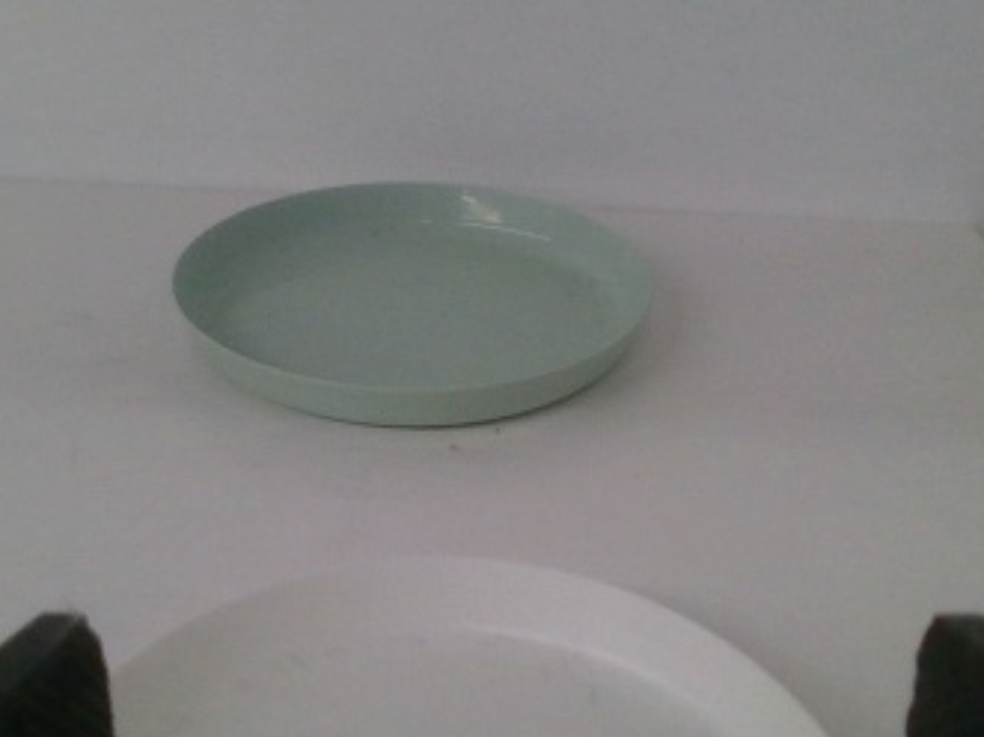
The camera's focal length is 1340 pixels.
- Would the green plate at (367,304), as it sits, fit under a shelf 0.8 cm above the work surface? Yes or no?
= no
